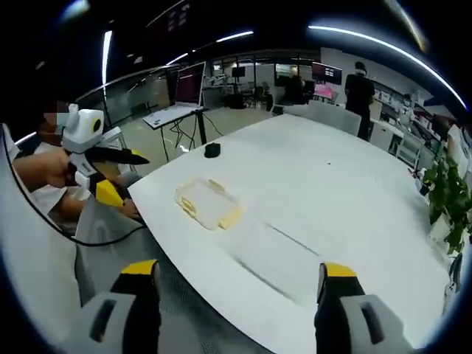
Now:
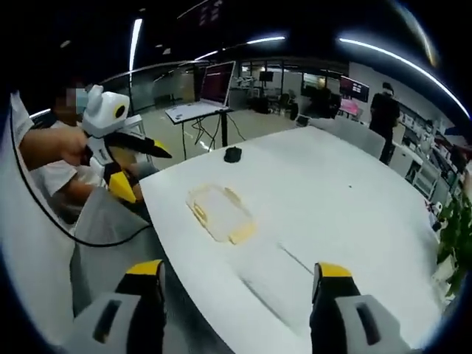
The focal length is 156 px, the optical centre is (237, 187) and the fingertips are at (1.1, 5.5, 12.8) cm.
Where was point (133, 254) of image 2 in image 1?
[129, 253]
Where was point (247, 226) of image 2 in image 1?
[234, 211]
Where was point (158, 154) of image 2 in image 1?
[138, 162]
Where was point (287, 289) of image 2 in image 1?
[282, 263]
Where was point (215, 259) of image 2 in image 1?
[209, 246]
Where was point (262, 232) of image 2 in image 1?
[250, 215]
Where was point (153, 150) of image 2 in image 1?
[132, 158]
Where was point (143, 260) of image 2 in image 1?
[138, 260]
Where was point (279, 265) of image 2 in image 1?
[270, 243]
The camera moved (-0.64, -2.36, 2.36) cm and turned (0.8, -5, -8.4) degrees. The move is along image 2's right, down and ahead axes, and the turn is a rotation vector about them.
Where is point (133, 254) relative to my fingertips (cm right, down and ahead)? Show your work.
Same point in image 1: (129, 253)
Lens distortion: too large to triangulate
Depth: about 22.8 cm
Right of the camera: about -19.6 cm
Down from the camera: about 12.7 cm
From the fingertips = (right, down, depth) - fingertips = (-19.6, 12.7, 22.8) - (1.1, 5.5, 12.8) = (-20.7, 7.2, 10.0) cm
Would the fingertips close on that exact spot? no
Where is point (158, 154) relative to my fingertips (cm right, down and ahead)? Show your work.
Same point in image 1: (138, 162)
Lens distortion: too large to triangulate
Depth: about 27.8 cm
Right of the camera: about -15.6 cm
Down from the camera: about -6.5 cm
From the fingertips = (right, down, depth) - fingertips = (-15.6, -6.5, 27.8) - (1.1, 5.5, 12.8) = (-16.7, -12.0, 15.0) cm
Would the fingertips close on that exact spot? no
